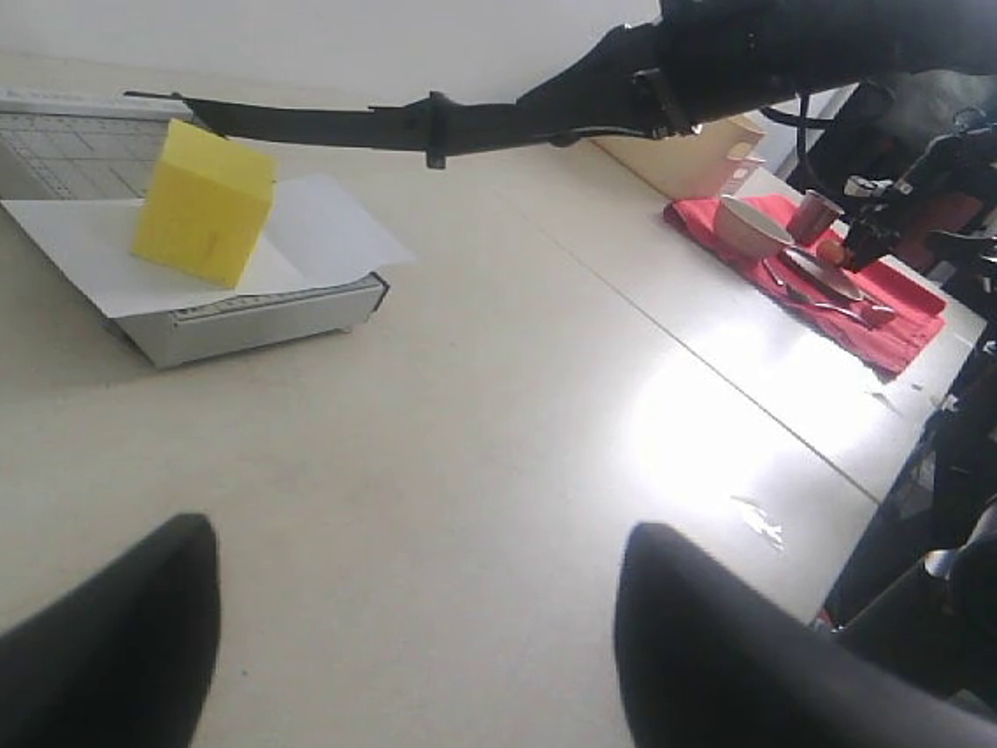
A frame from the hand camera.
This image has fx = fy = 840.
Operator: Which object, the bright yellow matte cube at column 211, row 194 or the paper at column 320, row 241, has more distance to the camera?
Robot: The paper, by depth.
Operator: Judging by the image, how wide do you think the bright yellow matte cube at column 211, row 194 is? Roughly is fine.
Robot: roughly 6 cm
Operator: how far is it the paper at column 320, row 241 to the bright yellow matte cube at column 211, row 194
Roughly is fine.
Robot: Estimated: 13 cm.
